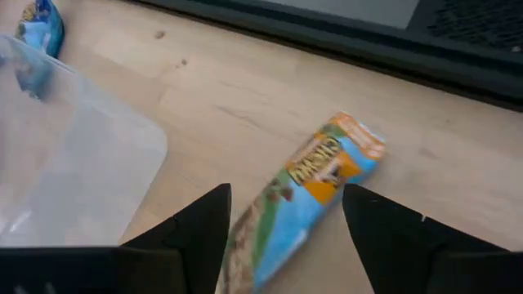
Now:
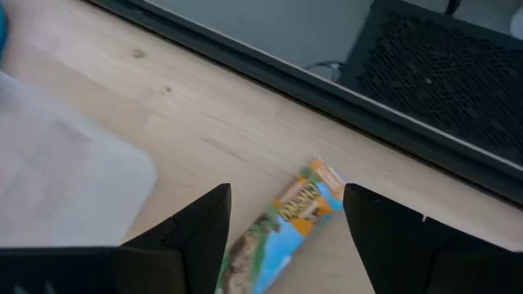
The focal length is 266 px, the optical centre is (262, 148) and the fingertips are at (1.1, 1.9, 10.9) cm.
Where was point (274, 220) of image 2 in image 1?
[285, 185]
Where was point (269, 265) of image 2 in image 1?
[277, 240]
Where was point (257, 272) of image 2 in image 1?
[263, 248]
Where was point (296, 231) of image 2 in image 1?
[312, 198]
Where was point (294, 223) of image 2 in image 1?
[309, 187]
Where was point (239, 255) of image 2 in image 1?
[243, 228]
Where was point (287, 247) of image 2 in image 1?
[300, 218]
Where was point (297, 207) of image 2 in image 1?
[313, 166]
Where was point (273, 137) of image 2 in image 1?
[291, 96]
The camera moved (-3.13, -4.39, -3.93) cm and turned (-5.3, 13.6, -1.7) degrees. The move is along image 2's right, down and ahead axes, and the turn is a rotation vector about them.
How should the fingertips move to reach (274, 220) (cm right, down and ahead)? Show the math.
In image 1: (285, 185)
Lens distortion: small
Without the rotation = (285, 185) rotated by (5.3, -13.6, 1.7) degrees = (221, 160)
Parallax in y = 160 − 220 = -60 px
Pixels from centre = 160 − 148 = 12 px
Depth = (focal length × move down − pixels from centre × move ahead) ÷ parallax = (266 × (-4.39) − 12 × (-3.93)) ÷ (-60) = (-1167.74 − (-47.16)) ÷ (-60) = -1120.58 ÷ (-60) = 18.7 cm
Right of the camera = (x − centre x) × depth ÷ focal length = (274 − 262) × 18.7 ÷ 266 = 0.8 cm
Down from the camera = (y − centre y) × depth ÷ focal length = (220 − 148) × 18.7 ÷ 266 = 5.1 cm
Offset = (right, down, depth) − fingertips = (0.8, 5.1, 18.7) − (1.1, 1.9, 10.9) = (-0.3, 3.2, 7.8) cm
Would the fingertips close on that exact spot? no
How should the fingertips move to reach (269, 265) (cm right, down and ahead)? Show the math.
In image 1: (277, 240)
Lens distortion: small
Without the rotation = (277, 240) rotated by (5.3, -13.6, 1.7) degrees = (211, 214)
Parallax in x = 211 − 269 = -58 px
Pixels from centre = 211 − 262 = -51 px
Depth = (focal length × move right − pixels from centre × move ahead) ÷ parallax = (266 × (-3.13) − (-51) × (-3.93)) ÷ (-58) = (-832.58 − 200.43) ÷ (-58) = -1033.01 ÷ (-58) = 17.8 cm
Right of the camera = (x − centre x) × depth ÷ focal length = (269 − 262) × 17.8 ÷ 266 = 0.5 cm
Down from the camera = (y − centre y) × depth ÷ focal length = (265 − 148) × 17.8 ÷ 266 = 7.8 cm
Offset = (right, down, depth) − fingertips = (0.5, 7.8, 17.8) − (1.1, 1.9, 10.9) = (-0.6, 5.9, 6.9) cm
Would the fingertips close on that exact spot? no
